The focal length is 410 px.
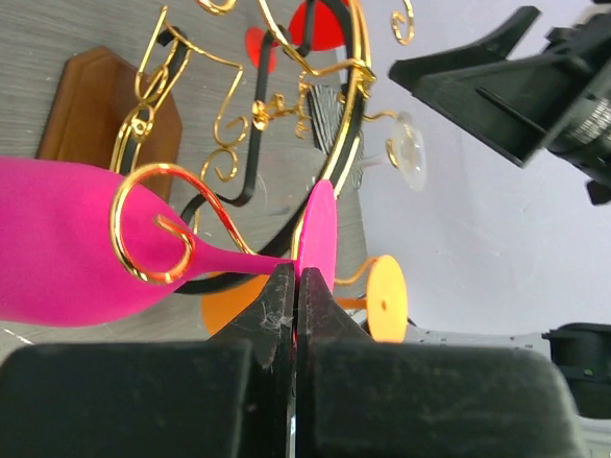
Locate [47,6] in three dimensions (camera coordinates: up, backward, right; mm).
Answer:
(212, -379, -246)

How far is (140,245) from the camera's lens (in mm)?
167

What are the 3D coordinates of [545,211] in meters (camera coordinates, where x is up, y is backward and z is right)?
(0.033, -0.760, 0.447)

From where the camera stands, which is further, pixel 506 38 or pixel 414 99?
pixel 414 99

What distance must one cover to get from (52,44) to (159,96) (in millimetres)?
106

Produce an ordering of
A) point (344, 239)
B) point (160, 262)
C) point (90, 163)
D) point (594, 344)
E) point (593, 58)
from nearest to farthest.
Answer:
1. point (160, 262)
2. point (593, 58)
3. point (90, 163)
4. point (594, 344)
5. point (344, 239)

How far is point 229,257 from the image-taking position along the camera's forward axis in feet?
0.564

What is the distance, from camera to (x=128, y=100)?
432 millimetres

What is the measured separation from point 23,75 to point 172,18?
21.6cm

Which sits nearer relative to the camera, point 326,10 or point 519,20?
point 519,20

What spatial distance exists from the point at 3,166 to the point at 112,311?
0.272 feet

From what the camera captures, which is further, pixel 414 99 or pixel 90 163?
pixel 414 99

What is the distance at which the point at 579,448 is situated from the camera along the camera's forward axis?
3.0 cm

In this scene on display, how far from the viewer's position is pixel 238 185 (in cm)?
57.2

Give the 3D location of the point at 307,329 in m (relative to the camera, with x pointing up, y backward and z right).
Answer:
(-0.021, -0.086, 0.000)

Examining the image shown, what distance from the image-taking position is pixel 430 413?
0.031m

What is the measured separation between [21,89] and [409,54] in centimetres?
73.2

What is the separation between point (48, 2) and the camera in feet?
1.247

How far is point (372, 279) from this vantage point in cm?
30.0

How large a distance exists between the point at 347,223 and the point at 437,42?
0.412m

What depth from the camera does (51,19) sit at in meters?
0.380

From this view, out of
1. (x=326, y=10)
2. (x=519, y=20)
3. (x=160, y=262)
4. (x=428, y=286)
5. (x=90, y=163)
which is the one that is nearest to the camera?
(x=160, y=262)

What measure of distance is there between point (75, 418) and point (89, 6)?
50.0 centimetres
